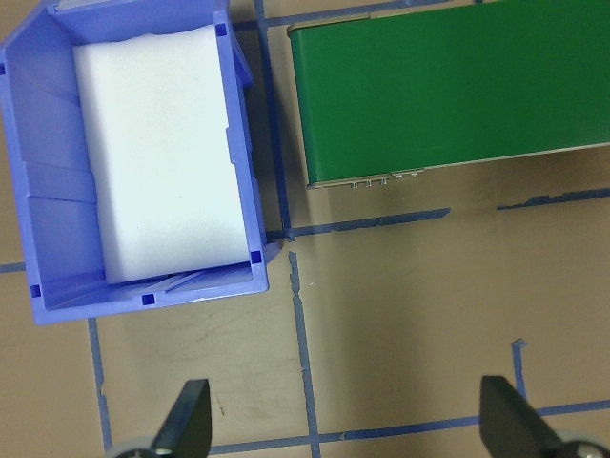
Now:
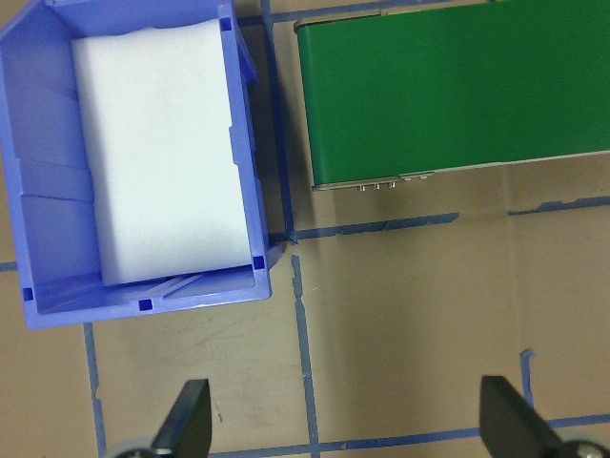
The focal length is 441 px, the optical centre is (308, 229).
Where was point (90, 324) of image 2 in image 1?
[94, 320]
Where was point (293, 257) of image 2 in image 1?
[290, 253]
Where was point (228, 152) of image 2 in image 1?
[225, 152]
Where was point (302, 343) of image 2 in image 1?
[300, 336]
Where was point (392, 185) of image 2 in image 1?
[384, 182]
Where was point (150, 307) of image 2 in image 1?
[152, 302]
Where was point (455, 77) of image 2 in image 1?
[442, 77]
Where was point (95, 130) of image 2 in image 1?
[97, 133]
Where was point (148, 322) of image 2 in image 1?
[151, 318]
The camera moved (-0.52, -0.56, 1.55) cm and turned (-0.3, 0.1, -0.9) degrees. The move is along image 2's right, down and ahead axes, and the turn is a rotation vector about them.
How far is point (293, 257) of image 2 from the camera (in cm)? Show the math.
Match in image 1: (290, 253)
Lens distortion: small
Corrected for the turn = (290, 253) rotated by (0.3, -0.1, 0.9) degrees = (289, 250)
Shift in y = 250 - 257 = -7 px, too small to triangulate
Depth by eye: about 48.5 cm
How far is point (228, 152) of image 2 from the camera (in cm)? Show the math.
Match in image 1: (225, 152)
Lens distortion: small
Corrected for the turn = (225, 152) rotated by (0.3, -0.1, 0.9) degrees = (225, 148)
Shift in y = 148 - 152 = -4 px, too small to triangulate
Depth by eye: about 45.5 cm
